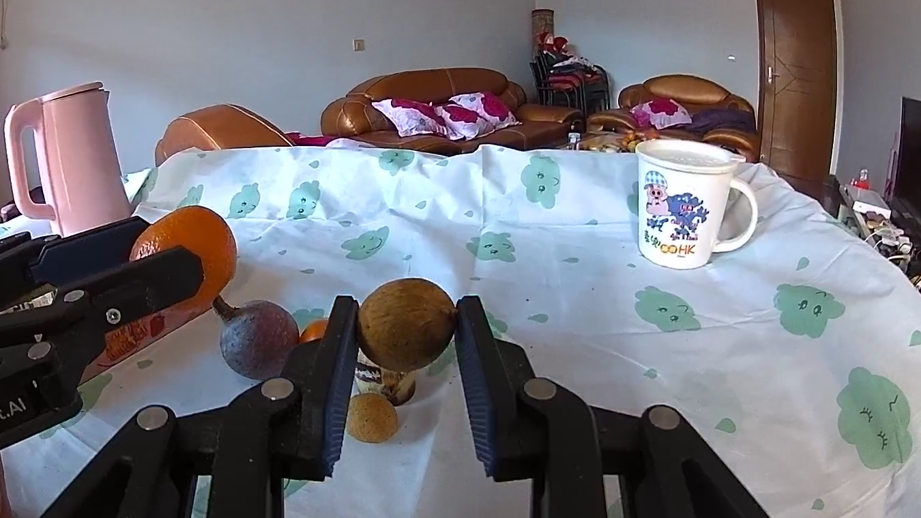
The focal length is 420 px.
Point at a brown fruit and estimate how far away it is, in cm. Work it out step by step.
Location: (407, 320)
Opposite edges: (357, 325), (454, 325)
Size in the image = 454 - 357 = 97 px
Actual size: about 2.6 cm
Distance from the camera = focal length * actual size / size in the image = 420 * 2.6 / 97 = 11.3 cm
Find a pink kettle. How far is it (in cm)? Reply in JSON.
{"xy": [70, 123], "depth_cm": 43.2}
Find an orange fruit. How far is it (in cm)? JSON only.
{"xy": [195, 227], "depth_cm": 14.2}
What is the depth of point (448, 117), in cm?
283.3
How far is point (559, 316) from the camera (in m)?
0.264
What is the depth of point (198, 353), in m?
0.247
